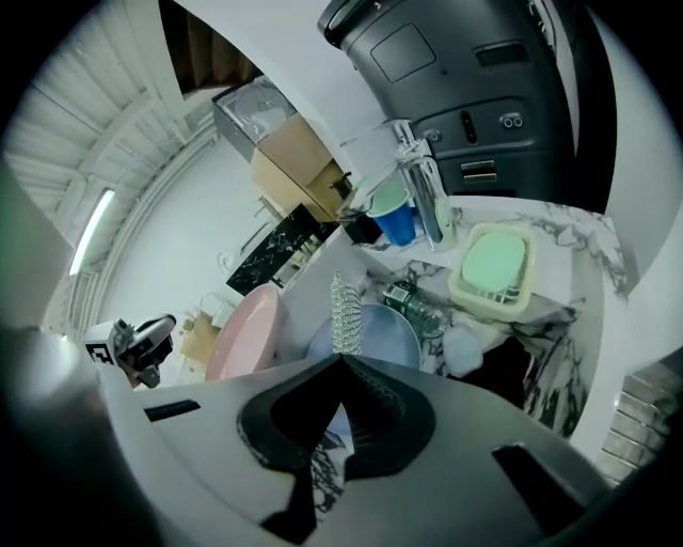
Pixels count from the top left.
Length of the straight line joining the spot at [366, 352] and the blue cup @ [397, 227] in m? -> roughly 0.244 meters
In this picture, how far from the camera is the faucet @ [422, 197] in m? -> roughly 0.170 meters
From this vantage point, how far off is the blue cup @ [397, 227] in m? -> roughly 0.238 meters
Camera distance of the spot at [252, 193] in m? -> roughly 2.452 meters
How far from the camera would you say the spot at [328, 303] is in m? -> roughly 0.381 meters
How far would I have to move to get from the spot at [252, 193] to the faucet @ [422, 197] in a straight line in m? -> roughly 3.108 meters
